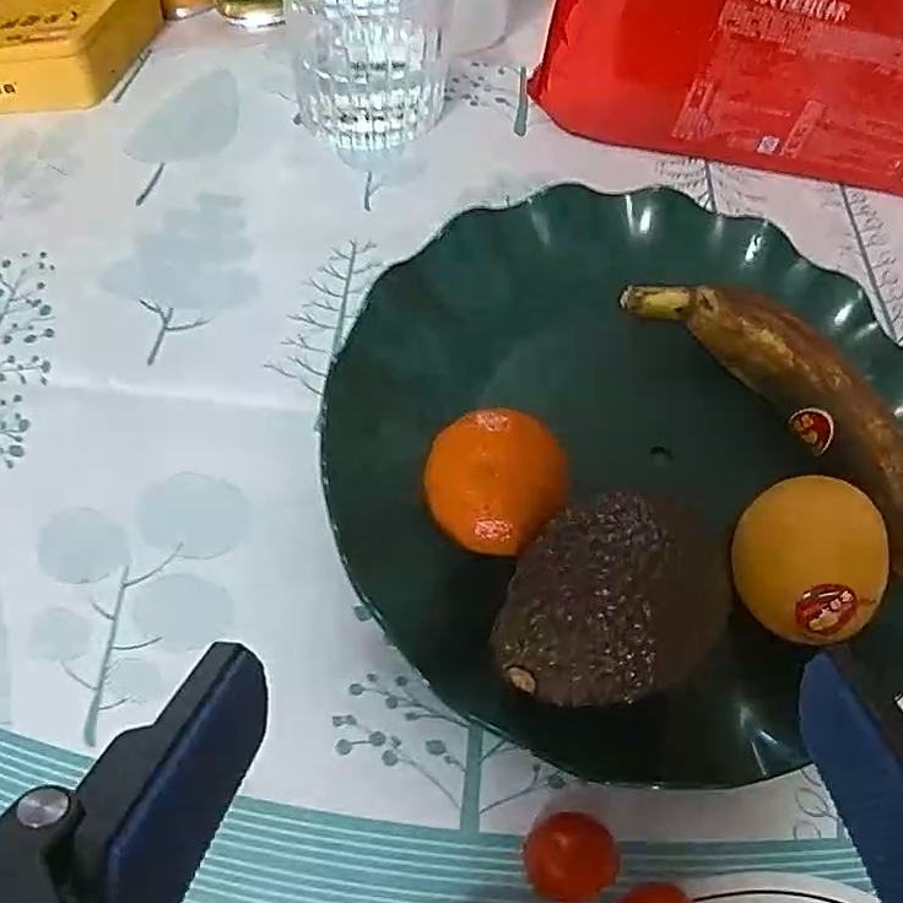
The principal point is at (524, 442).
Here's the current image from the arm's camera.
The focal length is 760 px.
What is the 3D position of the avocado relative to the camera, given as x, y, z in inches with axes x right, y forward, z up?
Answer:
[1.0, 7.6, -1.4]
